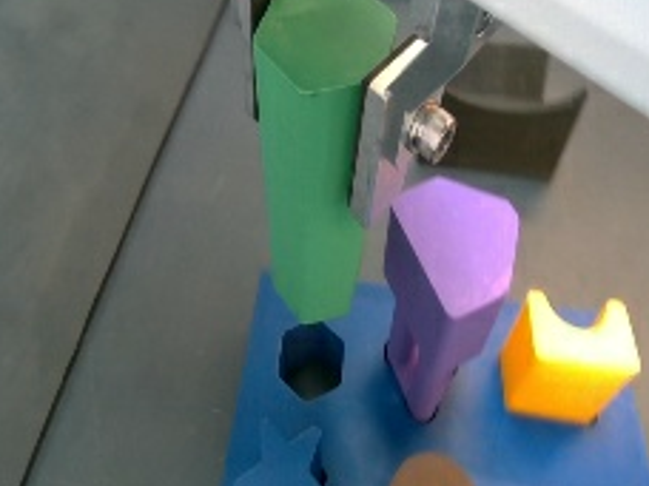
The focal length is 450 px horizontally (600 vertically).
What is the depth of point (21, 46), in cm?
36.5
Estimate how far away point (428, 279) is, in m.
0.184
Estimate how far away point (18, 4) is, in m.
0.372
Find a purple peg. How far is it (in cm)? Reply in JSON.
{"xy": [451, 245], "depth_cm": 19.0}
